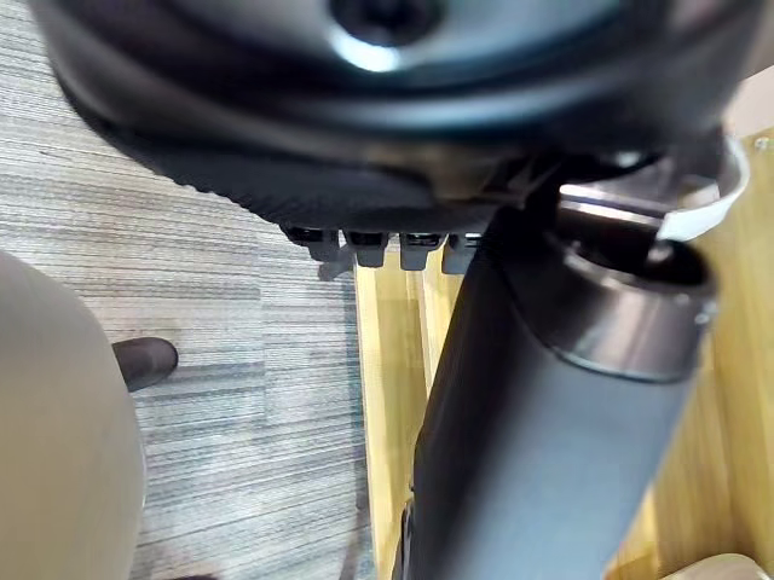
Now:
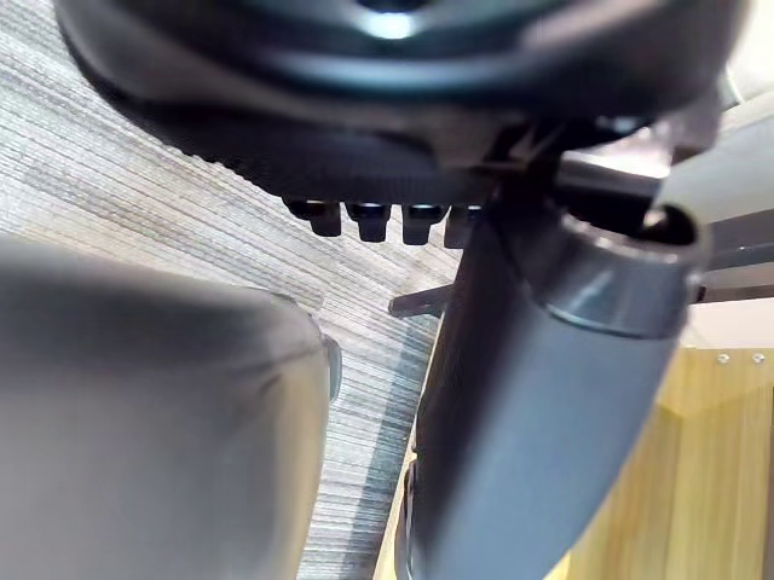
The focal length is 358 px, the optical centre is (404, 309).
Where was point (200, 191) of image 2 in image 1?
[126, 247]
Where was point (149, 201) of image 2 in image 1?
[93, 270]
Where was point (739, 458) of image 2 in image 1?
hidden
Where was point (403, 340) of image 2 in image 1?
[342, 295]
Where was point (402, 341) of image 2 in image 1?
[341, 297]
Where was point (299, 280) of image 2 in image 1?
[234, 283]
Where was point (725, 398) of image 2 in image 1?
hidden
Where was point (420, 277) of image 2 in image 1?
hidden
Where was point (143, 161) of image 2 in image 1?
[75, 244]
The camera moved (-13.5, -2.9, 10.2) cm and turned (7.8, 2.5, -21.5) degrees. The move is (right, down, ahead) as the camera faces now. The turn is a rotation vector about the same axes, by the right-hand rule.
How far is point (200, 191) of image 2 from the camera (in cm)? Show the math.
Same point in image 1: (126, 247)
Lens distortion: small
Corrected for the turn = (126, 247) rotated by (-7.8, -2.5, 21.5) degrees = (144, 194)
Disparity in x = 144 − 200 = -56 px
Pixels from centre = 144 − 404 = -260 px
Depth = (focal length × move right − pixels from centre × move ahead) ÷ disparity = (358 × (-13.5) − (-260) × 10.2) ÷ (-56) = (-4833 − (-2652)) ÷ (-56) = -2181 ÷ (-56) = 38.9 cm
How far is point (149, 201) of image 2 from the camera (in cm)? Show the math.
Same point in image 1: (93, 270)
Lens distortion: small
Corrected for the turn = (93, 270) rotated by (-7.8, -2.5, 21.5) degrees = (102, 202)
Disparity in x = 102 − 149 = -47 px
Pixels from centre = 102 − 404 = -302 px
Depth = (focal length × move right − pixels from centre × move ahead) ÷ disparity = (358 × (-13.5) − (-302) × 10.2) ÷ (-47) = (-4833 − (-3080.4)) ÷ (-47) = -1752.6 ÷ (-47) = 37.3 cm
